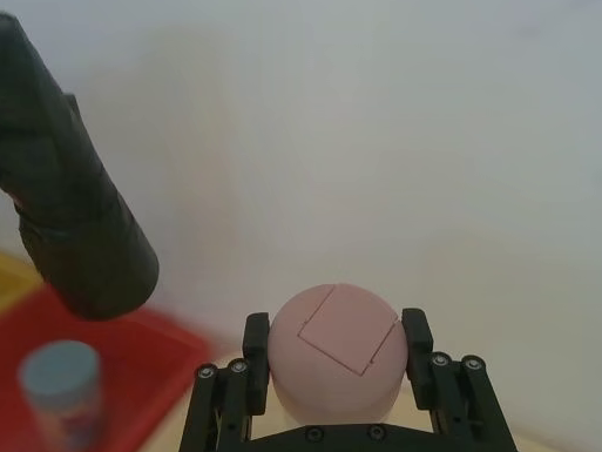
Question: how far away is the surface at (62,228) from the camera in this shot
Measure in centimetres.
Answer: 22.4

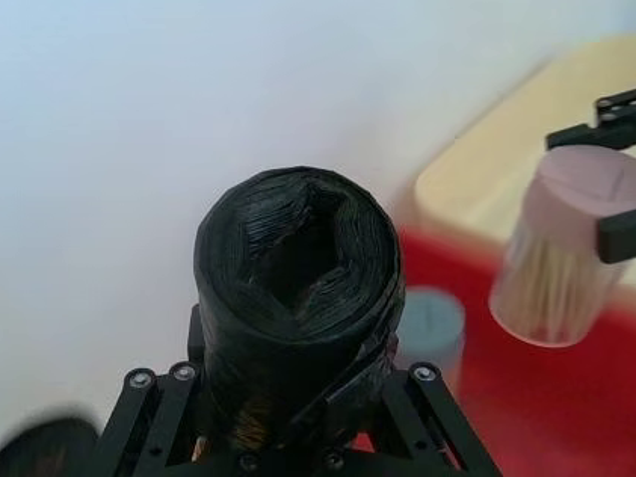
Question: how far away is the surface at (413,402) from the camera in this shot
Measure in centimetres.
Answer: 14.5

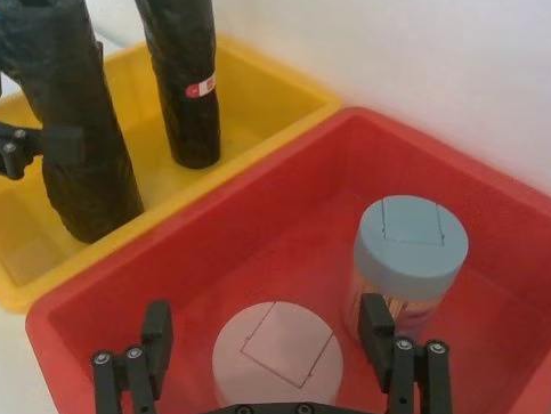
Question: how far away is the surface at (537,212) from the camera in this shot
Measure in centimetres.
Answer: 24.1

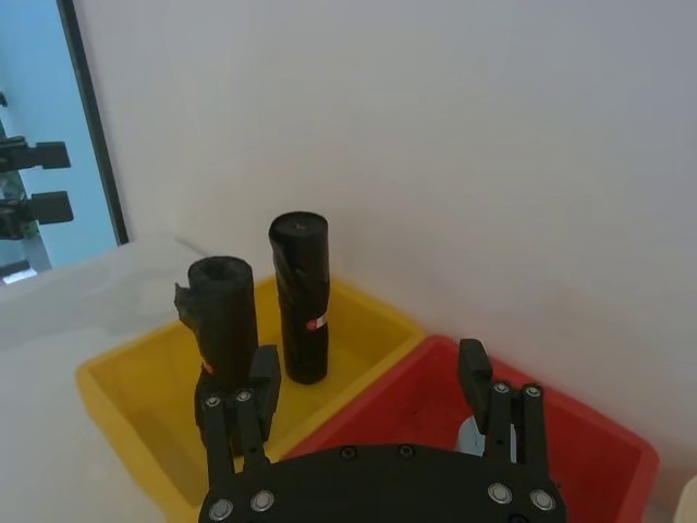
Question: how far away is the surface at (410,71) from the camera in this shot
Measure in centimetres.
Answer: 32.5

